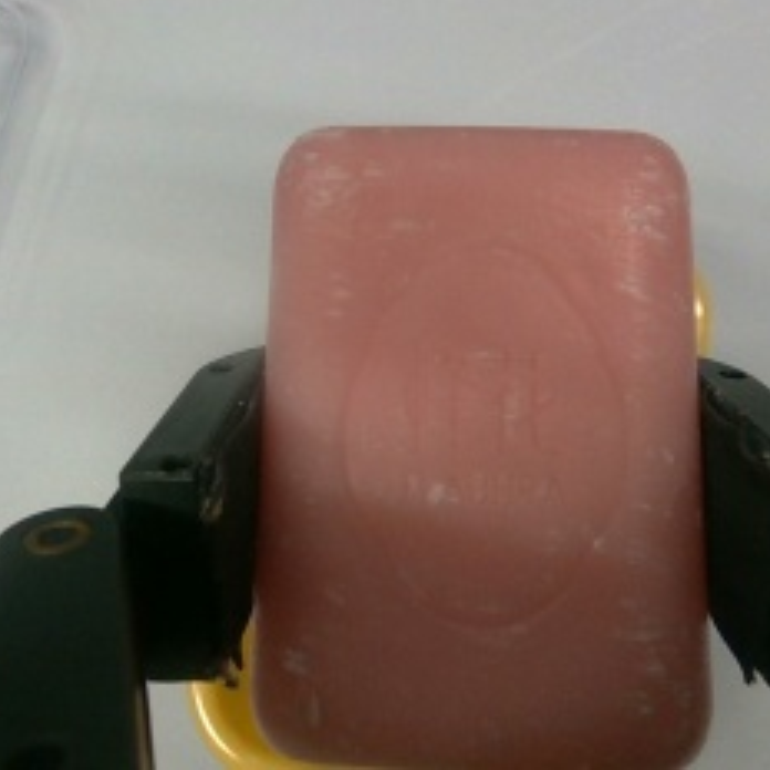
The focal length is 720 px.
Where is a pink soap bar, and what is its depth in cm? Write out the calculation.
Pixel: (479, 446)
Edge pixels: (263, 448), (698, 448)
Apparent span = 698 - 263 = 435 px
True span ~ 4.5 cm
Depth = focal length * true span / apparent span = 720 * 4.5 / 435 = 7.4 cm
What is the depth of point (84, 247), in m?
0.21
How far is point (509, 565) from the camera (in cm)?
7.1
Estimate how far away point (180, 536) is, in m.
0.07
